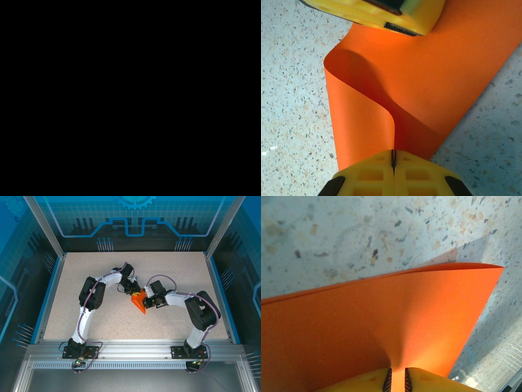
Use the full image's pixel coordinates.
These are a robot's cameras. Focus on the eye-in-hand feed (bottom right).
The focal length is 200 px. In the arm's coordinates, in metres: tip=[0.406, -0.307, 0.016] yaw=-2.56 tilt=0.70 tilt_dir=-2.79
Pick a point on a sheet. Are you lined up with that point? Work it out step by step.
Sheet: at (384, 318)
Going straight down, the gripper lands at: (393, 373)
Gap right in the image ≈ -0.005 m
Gap up in the image ≈ 0.037 m
Image right, in the arm's axes = (cos(yaw), sin(yaw)) = (cos(-2.56), sin(-2.56)) = (-0.836, -0.549)
Image up, in the arm's axes = (-sin(yaw), cos(yaw)) = (0.549, -0.836)
Move = gap right * image right + gap up * image up = -0.005 * (-0.836, -0.549) + 0.037 * (0.549, -0.836) = (0.024, -0.028) m
New position = tip + move = (0.406, -0.307) + (0.024, -0.028) = (0.430, -0.335) m
Distance to move = sqrt(0.024^2 + (-0.028)^2) = 0.037 m
Lined up (within 0.02 m)? 0.037 >= 0.02, so no
